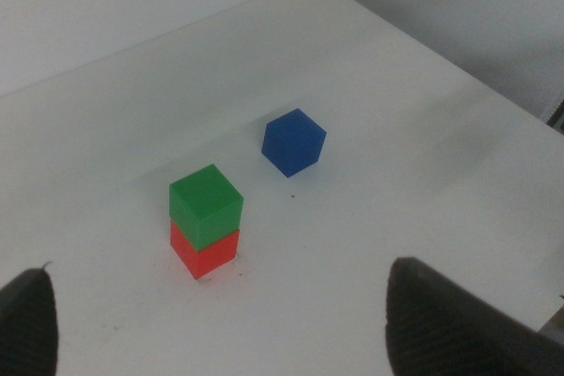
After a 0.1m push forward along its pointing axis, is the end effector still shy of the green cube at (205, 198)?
Yep.

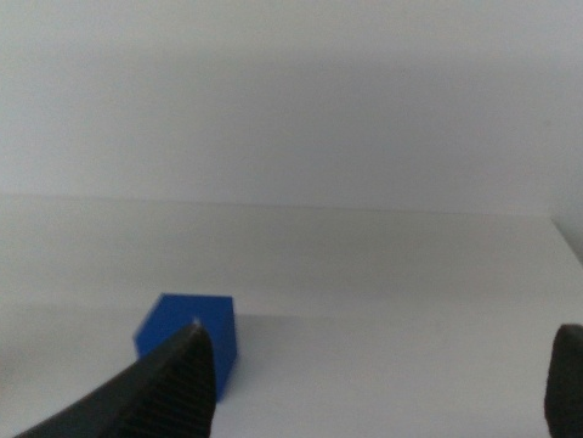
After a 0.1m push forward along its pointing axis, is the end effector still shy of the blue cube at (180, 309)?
Yep.

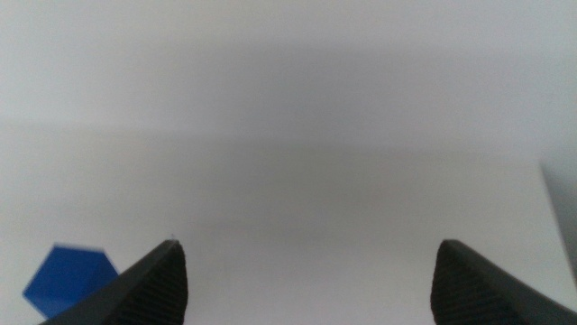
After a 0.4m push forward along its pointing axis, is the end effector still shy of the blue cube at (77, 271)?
Nope.

